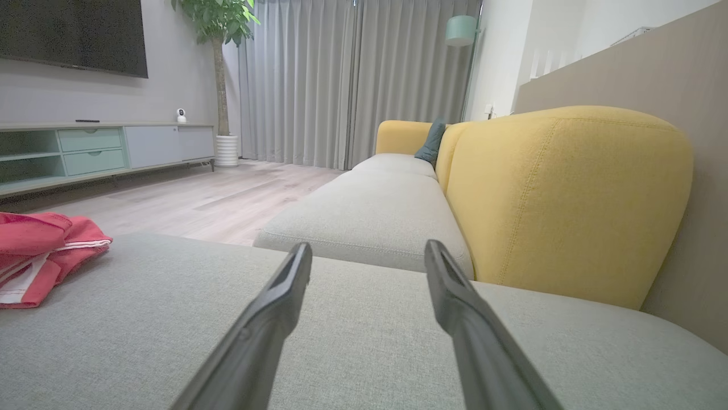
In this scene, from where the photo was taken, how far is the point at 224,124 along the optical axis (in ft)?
10.775

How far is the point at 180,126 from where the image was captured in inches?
97.89

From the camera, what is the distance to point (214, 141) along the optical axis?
2.962 metres

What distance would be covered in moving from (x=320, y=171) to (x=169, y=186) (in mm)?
1721

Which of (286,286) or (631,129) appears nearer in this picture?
(286,286)

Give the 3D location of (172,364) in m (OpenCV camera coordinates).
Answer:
(-0.179, 0.128, 0.255)

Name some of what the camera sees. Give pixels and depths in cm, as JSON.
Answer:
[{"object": "curtains", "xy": [352, 79], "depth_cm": 349.9}]

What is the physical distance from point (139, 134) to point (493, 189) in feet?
8.485

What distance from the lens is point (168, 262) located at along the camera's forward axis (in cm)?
43.7

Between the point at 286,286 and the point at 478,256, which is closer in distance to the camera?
the point at 286,286

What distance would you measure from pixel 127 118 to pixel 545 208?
3137 millimetres

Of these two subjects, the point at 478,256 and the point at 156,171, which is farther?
the point at 156,171

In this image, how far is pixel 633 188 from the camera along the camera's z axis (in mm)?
464

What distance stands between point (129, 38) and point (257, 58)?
167.9 centimetres

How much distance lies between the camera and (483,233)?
673mm

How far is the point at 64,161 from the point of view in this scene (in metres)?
1.665

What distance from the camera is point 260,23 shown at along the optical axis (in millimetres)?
3468

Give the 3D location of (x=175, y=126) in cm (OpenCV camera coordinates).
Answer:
(-166.5, -89.3, 242.5)
